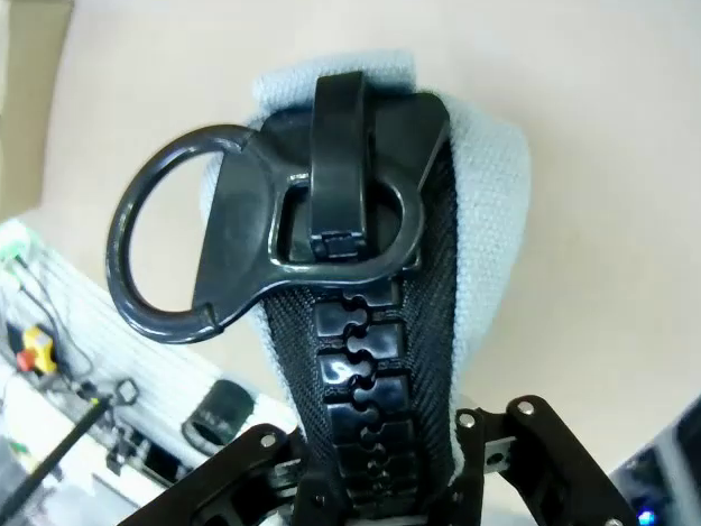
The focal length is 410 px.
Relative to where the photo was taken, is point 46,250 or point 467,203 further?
point 46,250

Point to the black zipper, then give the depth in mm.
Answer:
[349,377], 70 mm

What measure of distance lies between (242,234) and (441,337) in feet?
0.131

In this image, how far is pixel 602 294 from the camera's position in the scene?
10.45 inches

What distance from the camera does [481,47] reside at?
0.224 metres

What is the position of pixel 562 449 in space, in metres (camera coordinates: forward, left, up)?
(0.087, -0.054, -0.047)

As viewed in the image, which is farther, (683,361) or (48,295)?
(48,295)

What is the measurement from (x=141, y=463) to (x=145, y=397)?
19.3cm

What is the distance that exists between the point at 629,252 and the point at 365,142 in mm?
271

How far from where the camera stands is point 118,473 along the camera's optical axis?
0.711 meters

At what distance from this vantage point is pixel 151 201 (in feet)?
1.088

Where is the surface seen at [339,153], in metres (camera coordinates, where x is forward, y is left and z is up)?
(0.066, 0.002, 0.018)

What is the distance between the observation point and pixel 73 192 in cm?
35.4

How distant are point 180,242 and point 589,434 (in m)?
0.420

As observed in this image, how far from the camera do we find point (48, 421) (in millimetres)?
711

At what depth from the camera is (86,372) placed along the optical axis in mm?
709

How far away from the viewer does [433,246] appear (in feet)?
0.223

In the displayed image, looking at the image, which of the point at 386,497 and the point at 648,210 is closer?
the point at 386,497
